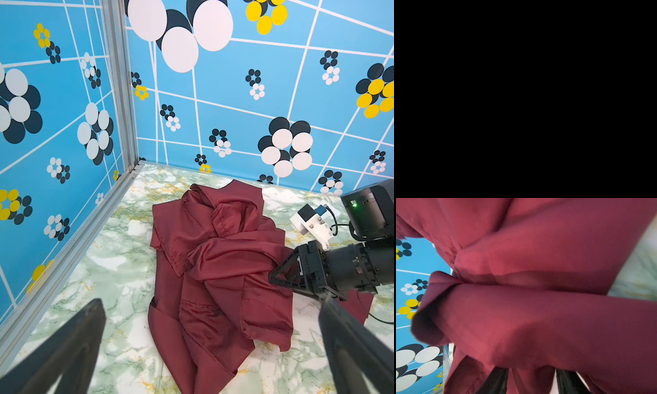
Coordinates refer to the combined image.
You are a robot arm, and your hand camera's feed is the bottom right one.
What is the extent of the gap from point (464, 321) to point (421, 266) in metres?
0.414

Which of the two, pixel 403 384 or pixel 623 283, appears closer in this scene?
pixel 623 283

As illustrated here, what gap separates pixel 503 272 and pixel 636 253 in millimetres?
76

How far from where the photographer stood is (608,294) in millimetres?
63

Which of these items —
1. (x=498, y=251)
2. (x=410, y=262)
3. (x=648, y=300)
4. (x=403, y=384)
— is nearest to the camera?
(x=648, y=300)

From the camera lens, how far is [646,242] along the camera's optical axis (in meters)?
0.050

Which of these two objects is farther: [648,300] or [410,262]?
[410,262]

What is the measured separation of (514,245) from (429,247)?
0.425m

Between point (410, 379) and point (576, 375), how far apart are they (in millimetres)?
786

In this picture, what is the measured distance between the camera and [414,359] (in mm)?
489

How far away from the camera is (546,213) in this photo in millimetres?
54

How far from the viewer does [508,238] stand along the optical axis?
0.064 meters

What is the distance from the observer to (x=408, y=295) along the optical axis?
0.369 m

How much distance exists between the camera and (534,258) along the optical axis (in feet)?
0.205

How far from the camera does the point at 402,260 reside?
32.3cm

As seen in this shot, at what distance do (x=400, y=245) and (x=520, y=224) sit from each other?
1.415ft

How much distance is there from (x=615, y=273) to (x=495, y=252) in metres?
0.073

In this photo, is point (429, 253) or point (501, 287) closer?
point (501, 287)

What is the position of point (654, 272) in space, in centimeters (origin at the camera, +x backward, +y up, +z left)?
(-5.0, 1.1, -6.2)

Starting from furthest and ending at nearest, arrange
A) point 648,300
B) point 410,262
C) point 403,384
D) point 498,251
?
point 403,384 → point 410,262 → point 498,251 → point 648,300

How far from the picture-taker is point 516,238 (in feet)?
0.203

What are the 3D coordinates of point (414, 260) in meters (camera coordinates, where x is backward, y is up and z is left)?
(-0.339, 0.101, 0.338)

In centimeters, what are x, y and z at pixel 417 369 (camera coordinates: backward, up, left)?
(-52.0, -31.0, 49.3)
